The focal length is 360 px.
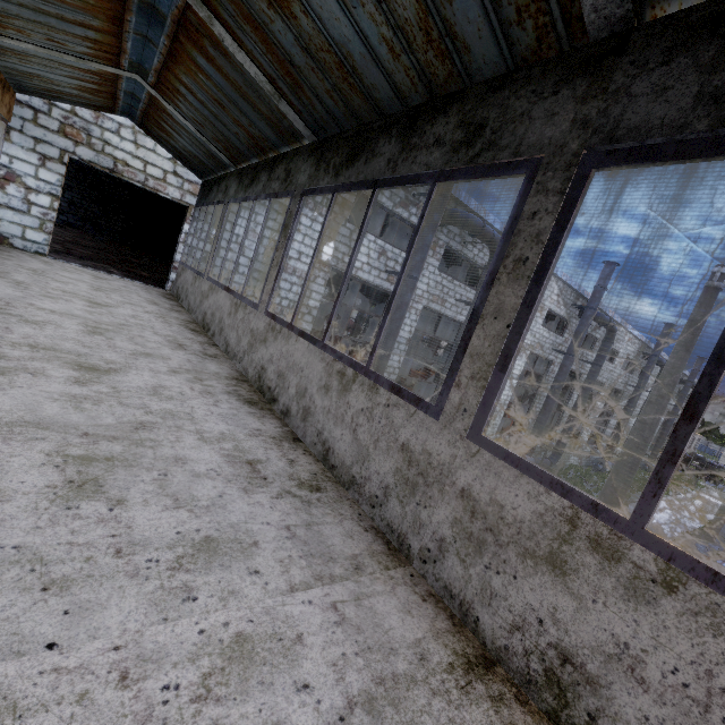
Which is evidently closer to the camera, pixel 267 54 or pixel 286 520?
pixel 286 520

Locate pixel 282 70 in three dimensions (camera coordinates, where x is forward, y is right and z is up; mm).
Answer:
(3451, -760, 2777)

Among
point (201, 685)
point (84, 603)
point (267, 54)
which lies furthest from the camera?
point (267, 54)

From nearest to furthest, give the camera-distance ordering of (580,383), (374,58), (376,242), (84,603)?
(84,603)
(374,58)
(376,242)
(580,383)

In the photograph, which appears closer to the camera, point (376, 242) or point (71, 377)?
point (71, 377)

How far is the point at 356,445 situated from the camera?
8.63 ft

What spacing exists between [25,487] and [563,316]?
23637 millimetres

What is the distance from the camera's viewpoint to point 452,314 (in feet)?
51.6

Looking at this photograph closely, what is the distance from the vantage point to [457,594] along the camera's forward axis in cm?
182

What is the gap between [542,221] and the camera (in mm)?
1843

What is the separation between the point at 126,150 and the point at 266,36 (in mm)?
6938

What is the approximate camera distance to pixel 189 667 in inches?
46.0

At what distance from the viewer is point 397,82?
2777mm

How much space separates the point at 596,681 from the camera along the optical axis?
1338 mm

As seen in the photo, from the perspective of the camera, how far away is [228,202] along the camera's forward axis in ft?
22.0

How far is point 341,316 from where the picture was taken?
110ft

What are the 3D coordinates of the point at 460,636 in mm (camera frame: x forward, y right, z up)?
(1686, 456, -1272)

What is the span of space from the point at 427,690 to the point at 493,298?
1766 mm

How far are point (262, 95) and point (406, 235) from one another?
1863 cm

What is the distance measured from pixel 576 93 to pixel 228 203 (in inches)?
245

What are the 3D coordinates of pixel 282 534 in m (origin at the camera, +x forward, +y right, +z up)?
(1.94, -0.43, -0.92)

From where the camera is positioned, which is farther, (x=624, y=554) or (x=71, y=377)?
(x=71, y=377)

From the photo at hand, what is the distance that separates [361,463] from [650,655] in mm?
1666
